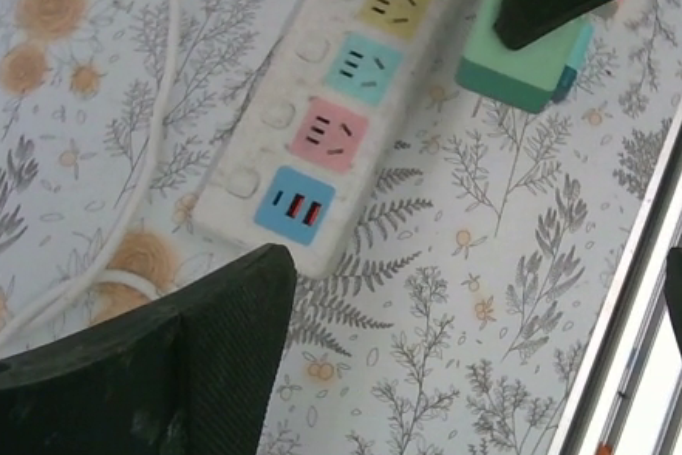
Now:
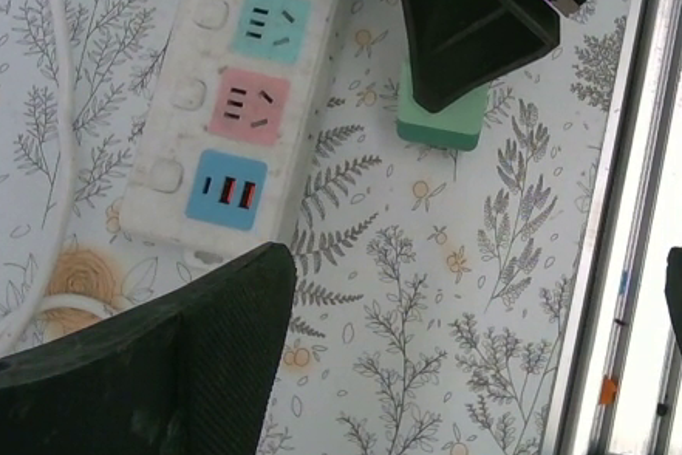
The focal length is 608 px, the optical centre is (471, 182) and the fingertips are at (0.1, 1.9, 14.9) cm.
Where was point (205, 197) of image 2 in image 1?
[274, 208]
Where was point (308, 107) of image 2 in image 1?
[381, 146]
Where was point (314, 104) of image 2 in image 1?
[386, 144]
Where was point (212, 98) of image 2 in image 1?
[298, 121]
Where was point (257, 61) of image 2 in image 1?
[344, 97]
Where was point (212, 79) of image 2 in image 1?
[301, 105]
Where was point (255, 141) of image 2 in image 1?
[329, 167]
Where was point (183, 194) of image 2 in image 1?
[254, 201]
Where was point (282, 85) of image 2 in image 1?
[362, 122]
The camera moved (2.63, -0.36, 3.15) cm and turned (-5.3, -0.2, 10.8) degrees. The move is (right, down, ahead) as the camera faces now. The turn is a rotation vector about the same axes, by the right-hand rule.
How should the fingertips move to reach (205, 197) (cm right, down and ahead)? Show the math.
In image 1: (274, 208)
Lens distortion: small
Corrected for the turn = (274, 208) rotated by (5.3, 0.2, -10.8) degrees = (280, 188)
Shift in x = 280 − 205 = 75 px
Pixels from centre = 280 − 471 = -191 px
Depth = (focal length × move right − pixels from centre × move ahead) / shift = (608 × 2.63 − (-191) × 3.15) / 75 = (1599.04 − (-601.65)) / 75 = 2200.69 / 75 = 29.3 cm
Right of the camera = (x − centre x) × depth / focal length = (205 − 471) × 29.3 / 608 = -12.8 cm
Down from the camera = (y − centre y) × depth / focal length = (197 − 182) × 29.3 / 608 = 0.7 cm
From the fingertips = (right, down, depth) − fingertips = (-12.8, 0.7, 29.3) − (0.1, 1.9, 14.9) = (-12.9, -1.2, 14.4) cm
If I closed now, would that point be between the fingertips? no
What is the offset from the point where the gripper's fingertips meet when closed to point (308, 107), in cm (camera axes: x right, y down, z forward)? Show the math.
In image 1: (381, 146)
Lens distortion: small
Corrected for the turn = (381, 146) rotated by (5.3, 0.2, -10.8) degrees = (372, 107)
Shift in x = 372 − 308 = 64 px
Pixels from centre = 372 − 471 = -99 px
Depth = (focal length × move right − pixels from centre × move ahead) / shift = (608 × 2.63 − (-99) × 3.15) / 64 = (1599.04 − (-311.85)) / 64 = 1910.89 / 64 = 29.9 cm
Right of the camera = (x − centre x) × depth / focal length = (308 − 471) × 29.9 / 608 = -8.0 cm
Down from the camera = (y − centre y) × depth / focal length = (107 − 182) × 29.9 / 608 = -3.7 cm
From the fingertips = (right, down, depth) − fingertips = (-8.0, -3.7, 29.9) − (0.1, 1.9, 14.9) = (-8.1, -5.6, 15.0) cm
If I closed now, would that point be between the fingertips? no
